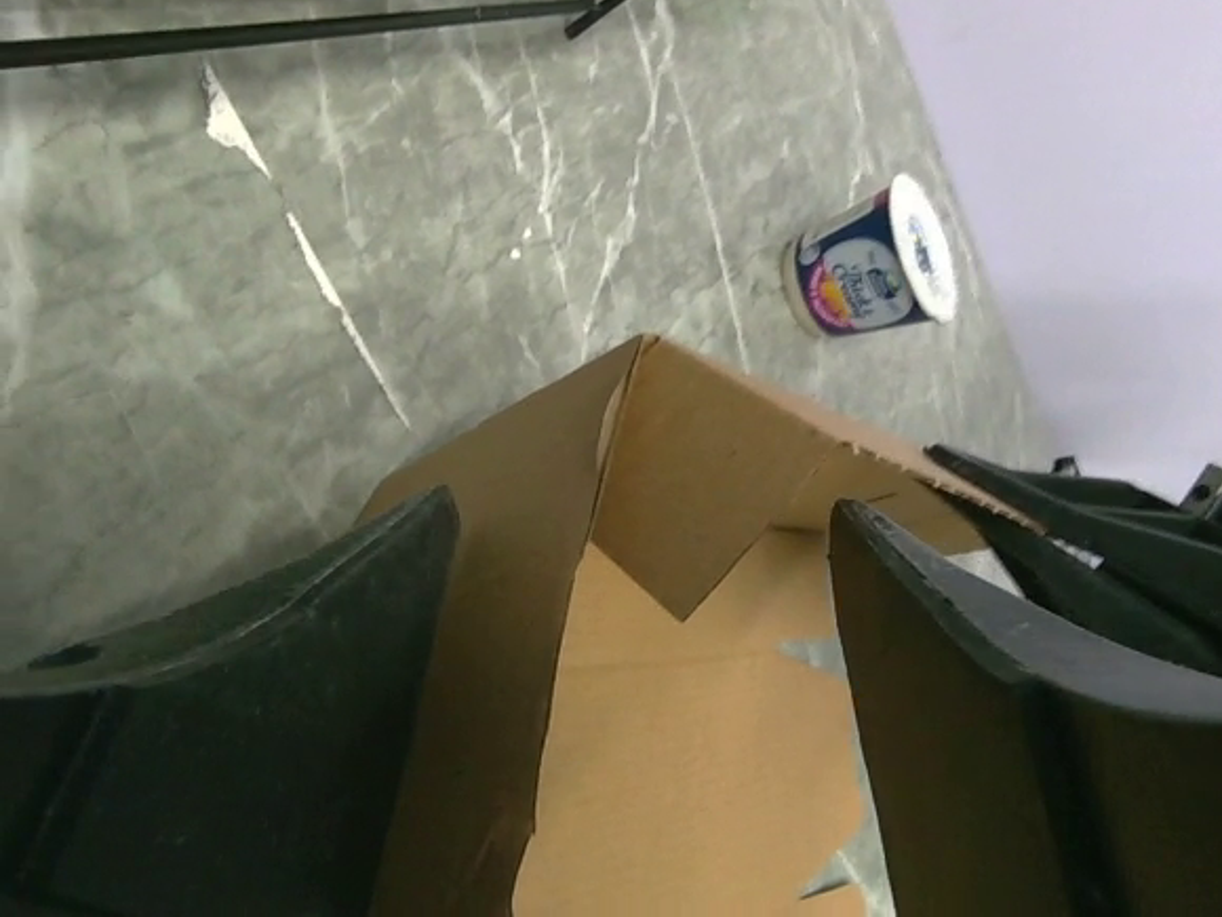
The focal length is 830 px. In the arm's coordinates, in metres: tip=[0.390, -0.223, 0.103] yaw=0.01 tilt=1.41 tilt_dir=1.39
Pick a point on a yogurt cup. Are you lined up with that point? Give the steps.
Yogurt cup: at (873, 272)
Going straight down, the gripper lands at: (638, 514)
Offset right in the picture: about 0.189 m
Offset up in the picture: about 0.171 m
Picture right, in the arm's axes = (cos(yaw), sin(yaw)) = (cos(0.01), sin(0.01)) = (1.000, 0.010)
Picture up, in the arm's axes = (-sin(yaw), cos(yaw)) = (-0.010, 1.000)
Move = offset right * picture right + offset up * picture up = 0.189 * (1.000, 0.010) + 0.171 * (-0.010, 1.000) = (0.187, 0.173) m
Goal = tip + move = (0.390, -0.223) + (0.187, 0.173) = (0.577, -0.050) m
Distance to move = sqrt(0.187^2 + 0.173^2) = 0.255 m
Lined up (within 0.02 m)? 0.255 >= 0.02, so no
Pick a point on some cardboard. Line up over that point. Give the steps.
Cardboard: at (624, 753)
Going straight down, the gripper lands at: (638, 514)
Offset right in the picture: about 0.095 m
Offset up in the picture: about -0.034 m
Picture right, in the arm's axes = (cos(yaw), sin(yaw)) = (cos(0.01), sin(0.01)) = (1.000, 0.010)
Picture up, in the arm's axes = (-sin(yaw), cos(yaw)) = (-0.010, 1.000)
Move = offset right * picture right + offset up * picture up = 0.095 * (1.000, 0.010) + (-0.034) * (-0.010, 1.000) = (0.095, -0.033) m
Goal = tip + move = (0.390, -0.223) + (0.095, -0.033) = (0.485, -0.256) m
Distance to move = sqrt(0.095^2 + (-0.033)^2) = 0.101 m
Lined up to begin with (within 0.02 m)? 0.101 >= 0.02, so no
